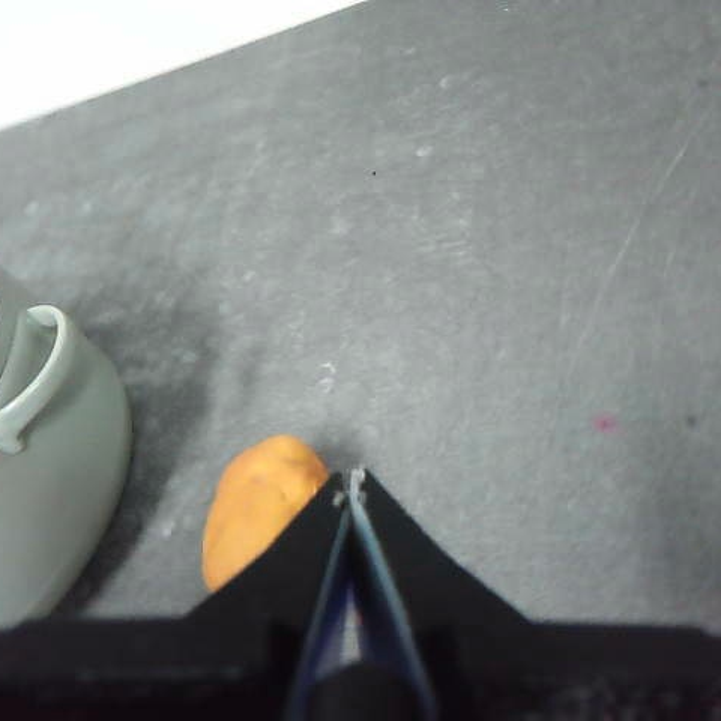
Must the jaws be moved left so they line up with the potato at (257, 503)?
Answer: Yes.
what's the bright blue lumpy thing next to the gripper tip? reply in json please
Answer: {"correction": "the lumpy thing next to the gripper tip is orange, not bright blue"}
Along the gripper's pointing direction, how far is the fingertip plane from the potato at (257, 503), in cm? Digits only.
Answer: 14.0
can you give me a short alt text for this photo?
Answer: a robot gripper reaches down over a scuffed grey surface with a few objects on it.
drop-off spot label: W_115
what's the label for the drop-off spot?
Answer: W_115
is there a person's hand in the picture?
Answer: no, none visible
